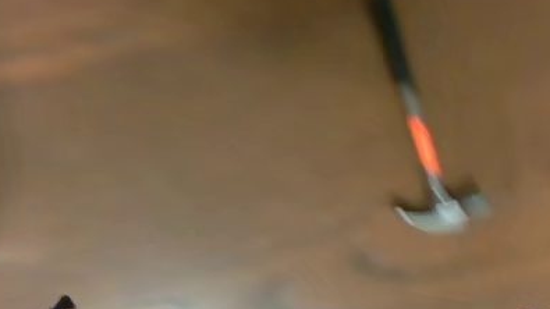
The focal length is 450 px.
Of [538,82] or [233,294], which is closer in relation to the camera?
[233,294]

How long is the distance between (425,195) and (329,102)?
99 millimetres

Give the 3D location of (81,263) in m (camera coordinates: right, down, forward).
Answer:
(-0.135, 0.077, 0.314)

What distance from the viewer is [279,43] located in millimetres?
333

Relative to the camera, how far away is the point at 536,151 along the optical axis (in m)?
0.337

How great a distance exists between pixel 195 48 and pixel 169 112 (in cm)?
5.0

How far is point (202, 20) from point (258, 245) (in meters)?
0.166

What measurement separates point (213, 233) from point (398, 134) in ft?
0.501

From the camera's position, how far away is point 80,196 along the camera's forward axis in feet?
1.043

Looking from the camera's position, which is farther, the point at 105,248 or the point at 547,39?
the point at 547,39

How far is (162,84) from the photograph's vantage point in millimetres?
327

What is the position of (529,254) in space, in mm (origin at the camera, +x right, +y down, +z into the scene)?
(193, 75, 331)

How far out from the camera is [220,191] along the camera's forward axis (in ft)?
1.059

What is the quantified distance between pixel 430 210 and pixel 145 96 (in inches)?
8.76

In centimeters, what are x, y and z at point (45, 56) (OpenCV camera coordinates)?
(-16.0, -6.8, 32.4)

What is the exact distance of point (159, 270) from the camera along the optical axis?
0.317 meters

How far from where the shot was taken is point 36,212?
0.315 metres

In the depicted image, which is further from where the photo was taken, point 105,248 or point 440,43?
point 440,43

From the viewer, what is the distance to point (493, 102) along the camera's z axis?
13.30 inches

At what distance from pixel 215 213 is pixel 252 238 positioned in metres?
0.032

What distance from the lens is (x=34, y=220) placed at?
12.40 inches
